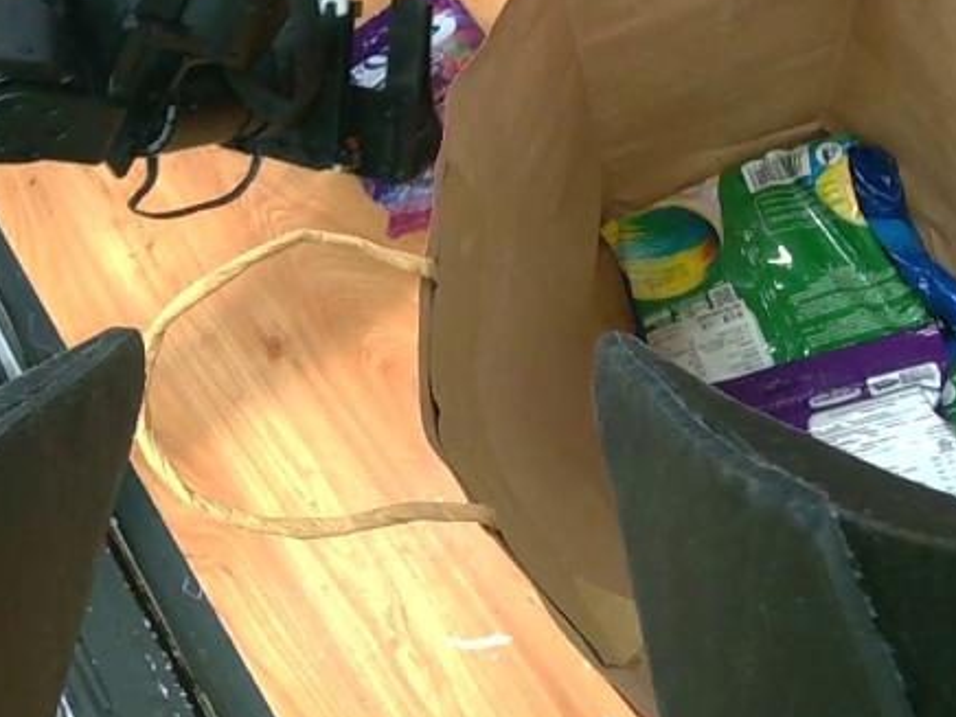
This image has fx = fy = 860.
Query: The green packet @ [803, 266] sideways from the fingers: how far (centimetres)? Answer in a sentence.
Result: The TCP must translate sideways to align with the green packet @ [803, 266], by 19.9 cm right.
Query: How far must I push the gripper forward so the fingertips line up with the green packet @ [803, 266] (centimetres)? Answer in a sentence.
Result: The fingertips would come level with the green packet @ [803, 266] after a forward move of 17.2 cm.
